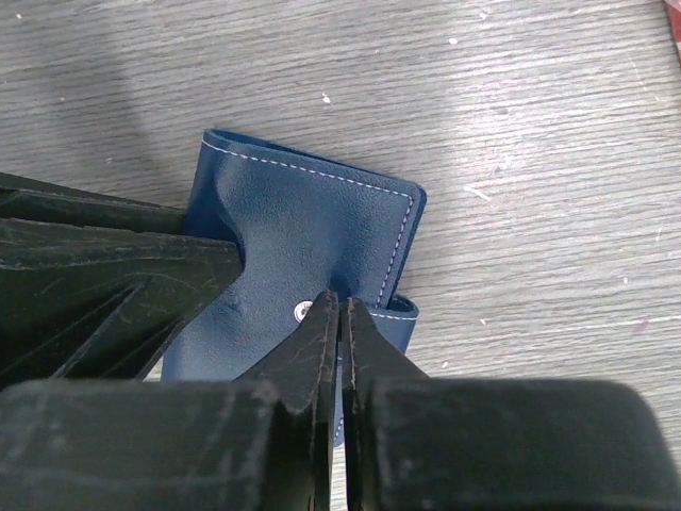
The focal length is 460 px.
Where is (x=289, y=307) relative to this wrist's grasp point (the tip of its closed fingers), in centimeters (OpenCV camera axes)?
(-1.7, 0.1, 1.0)

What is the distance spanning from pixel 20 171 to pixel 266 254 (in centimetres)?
9.1

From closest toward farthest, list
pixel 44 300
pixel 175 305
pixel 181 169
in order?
pixel 44 300 < pixel 175 305 < pixel 181 169

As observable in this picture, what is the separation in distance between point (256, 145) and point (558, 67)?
0.339 feet

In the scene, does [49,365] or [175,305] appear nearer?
[49,365]

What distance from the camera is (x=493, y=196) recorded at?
16.4 centimetres

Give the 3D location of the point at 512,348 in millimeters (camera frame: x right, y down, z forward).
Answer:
(69, 38, 184)

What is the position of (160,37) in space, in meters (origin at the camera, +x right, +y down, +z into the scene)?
(-0.058, -0.069, 0.147)

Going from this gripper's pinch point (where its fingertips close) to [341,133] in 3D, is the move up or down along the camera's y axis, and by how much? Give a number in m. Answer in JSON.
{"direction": "up", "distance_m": 0.059}

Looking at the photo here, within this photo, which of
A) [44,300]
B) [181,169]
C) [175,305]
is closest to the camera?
[44,300]

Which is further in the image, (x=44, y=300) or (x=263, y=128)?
(x=263, y=128)

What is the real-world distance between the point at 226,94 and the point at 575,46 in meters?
0.116

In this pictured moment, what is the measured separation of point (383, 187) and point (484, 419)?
0.388 ft

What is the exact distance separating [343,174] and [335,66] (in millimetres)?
37

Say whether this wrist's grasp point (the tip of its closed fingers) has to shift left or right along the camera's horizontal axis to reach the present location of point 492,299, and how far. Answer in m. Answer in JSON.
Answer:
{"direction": "right", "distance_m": 0.059}

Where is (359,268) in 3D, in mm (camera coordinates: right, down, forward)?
(6, 4, 154)

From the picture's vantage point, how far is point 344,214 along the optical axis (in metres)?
0.148

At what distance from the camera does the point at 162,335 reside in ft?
0.449

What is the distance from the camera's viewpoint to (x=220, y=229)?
15.0cm

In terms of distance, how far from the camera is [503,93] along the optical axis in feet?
0.501

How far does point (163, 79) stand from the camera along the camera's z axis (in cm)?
15.1

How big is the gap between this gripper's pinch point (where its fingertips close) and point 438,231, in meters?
0.048

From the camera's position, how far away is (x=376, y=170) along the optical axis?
6.32 inches

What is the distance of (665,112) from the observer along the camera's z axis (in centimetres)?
15.5

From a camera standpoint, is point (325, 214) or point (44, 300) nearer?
point (44, 300)

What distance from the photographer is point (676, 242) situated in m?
0.169

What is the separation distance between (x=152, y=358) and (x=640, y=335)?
7.17 inches
